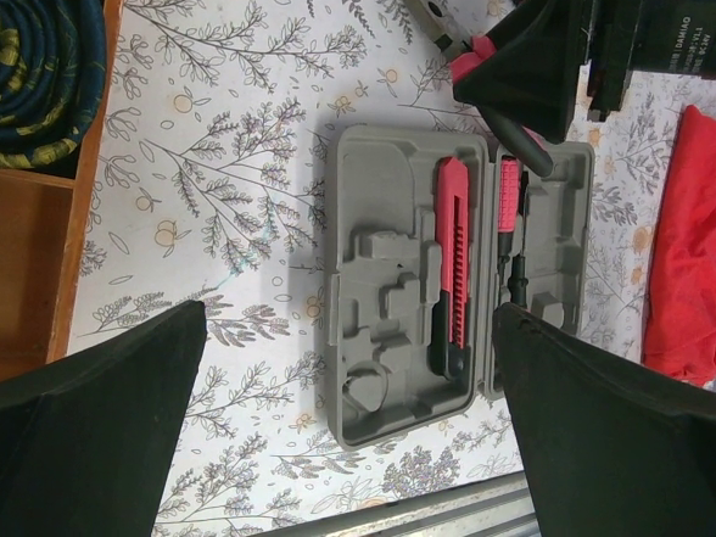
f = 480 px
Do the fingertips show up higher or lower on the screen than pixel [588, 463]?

The fingertips are higher in the picture.

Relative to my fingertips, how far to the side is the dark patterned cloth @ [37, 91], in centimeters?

From here, 11.6 centimeters to the left.

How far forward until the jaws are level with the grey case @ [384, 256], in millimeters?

108 millimeters in the pointing direction.

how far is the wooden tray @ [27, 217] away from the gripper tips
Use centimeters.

It's 15.8 centimeters.

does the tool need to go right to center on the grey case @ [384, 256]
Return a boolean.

True

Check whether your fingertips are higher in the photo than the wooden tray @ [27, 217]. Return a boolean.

False.

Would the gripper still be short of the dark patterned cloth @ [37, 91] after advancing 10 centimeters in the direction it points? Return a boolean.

False

